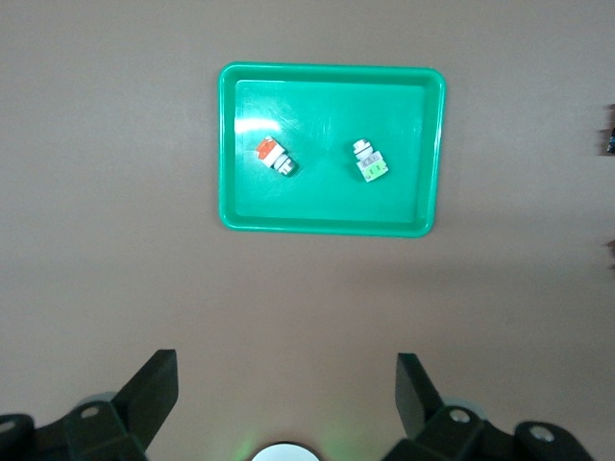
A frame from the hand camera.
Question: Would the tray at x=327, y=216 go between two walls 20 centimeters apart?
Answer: no

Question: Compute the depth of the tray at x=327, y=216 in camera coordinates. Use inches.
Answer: Its depth is about 24.0 inches.

